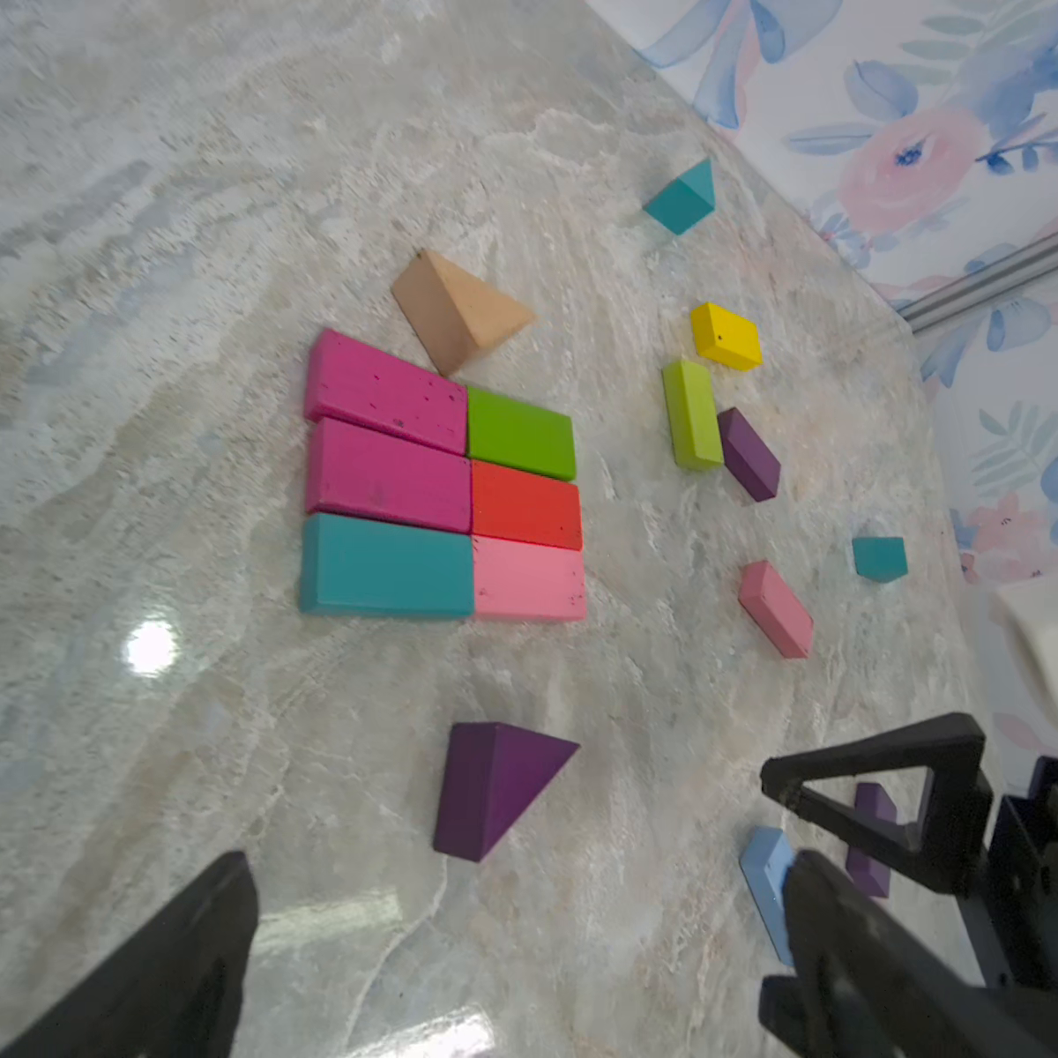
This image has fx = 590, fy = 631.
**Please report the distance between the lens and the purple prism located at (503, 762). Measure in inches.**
7.9 in

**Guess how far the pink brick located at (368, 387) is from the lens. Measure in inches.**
8.4 in

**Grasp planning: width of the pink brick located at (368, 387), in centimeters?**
2.8 cm

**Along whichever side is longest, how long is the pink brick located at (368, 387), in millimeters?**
62 mm

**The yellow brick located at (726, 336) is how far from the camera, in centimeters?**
39.8 cm

